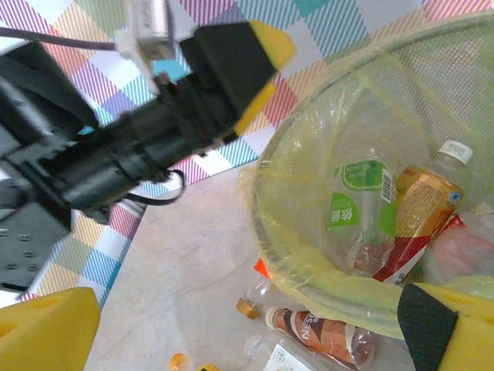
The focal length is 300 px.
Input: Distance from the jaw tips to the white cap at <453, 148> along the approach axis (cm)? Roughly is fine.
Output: 25 centimeters.
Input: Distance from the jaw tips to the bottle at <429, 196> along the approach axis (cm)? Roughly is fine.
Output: 21 centimeters.
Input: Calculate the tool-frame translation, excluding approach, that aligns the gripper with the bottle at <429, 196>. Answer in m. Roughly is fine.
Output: 0.19 meters to the right and 0.08 meters down.
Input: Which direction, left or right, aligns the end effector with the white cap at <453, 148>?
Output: Right.
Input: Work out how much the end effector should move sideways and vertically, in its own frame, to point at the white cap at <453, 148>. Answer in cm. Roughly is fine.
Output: 23 centimeters to the right and 4 centimeters down.
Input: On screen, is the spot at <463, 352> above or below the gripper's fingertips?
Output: Below.
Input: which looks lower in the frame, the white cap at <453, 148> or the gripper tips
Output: The gripper tips.
